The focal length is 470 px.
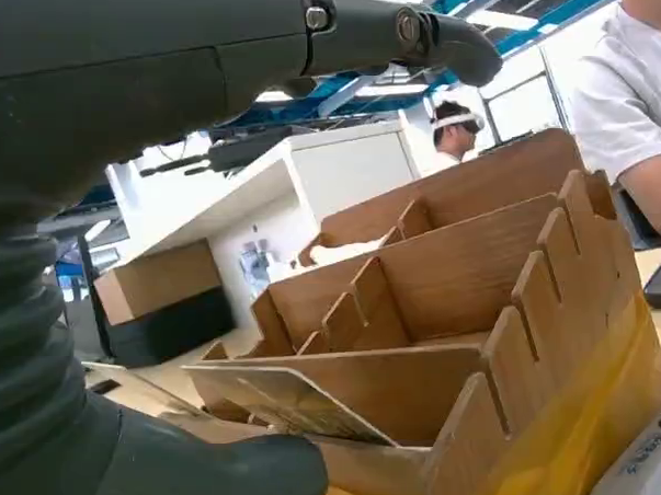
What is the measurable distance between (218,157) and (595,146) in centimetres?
55.6

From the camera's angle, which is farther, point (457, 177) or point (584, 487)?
point (457, 177)

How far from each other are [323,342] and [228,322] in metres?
0.92

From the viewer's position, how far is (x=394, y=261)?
0.786 feet

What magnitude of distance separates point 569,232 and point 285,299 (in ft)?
0.61

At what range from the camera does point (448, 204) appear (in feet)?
0.84

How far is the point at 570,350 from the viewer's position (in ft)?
0.47

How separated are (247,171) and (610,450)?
537 millimetres

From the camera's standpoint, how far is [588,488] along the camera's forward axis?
136 millimetres

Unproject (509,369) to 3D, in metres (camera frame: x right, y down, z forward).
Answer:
(0.048, 0.033, 0.122)

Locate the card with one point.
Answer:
(287, 403)

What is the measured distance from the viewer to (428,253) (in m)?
0.23

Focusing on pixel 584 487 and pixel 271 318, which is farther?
pixel 271 318

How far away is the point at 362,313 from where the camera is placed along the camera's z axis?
233 millimetres

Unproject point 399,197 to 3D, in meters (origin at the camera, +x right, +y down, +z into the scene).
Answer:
(0.042, -0.030, 0.283)

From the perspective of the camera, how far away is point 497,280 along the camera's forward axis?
0.680 feet

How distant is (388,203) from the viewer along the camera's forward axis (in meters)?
0.29
